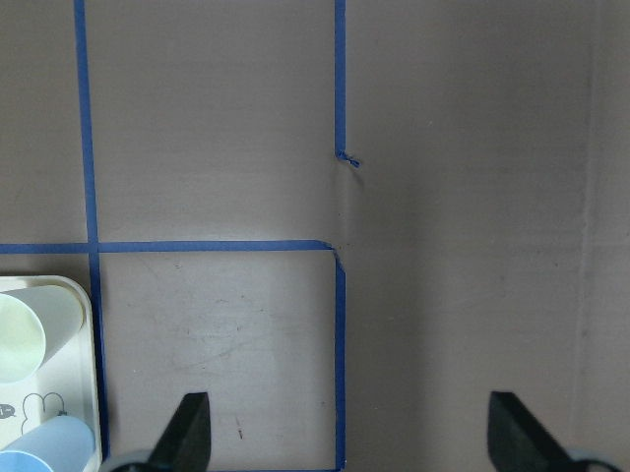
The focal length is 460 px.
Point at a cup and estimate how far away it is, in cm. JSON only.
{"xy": [60, 446], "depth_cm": 41.1}
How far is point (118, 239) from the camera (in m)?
0.445
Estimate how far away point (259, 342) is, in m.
0.457
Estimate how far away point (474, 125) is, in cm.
43.4
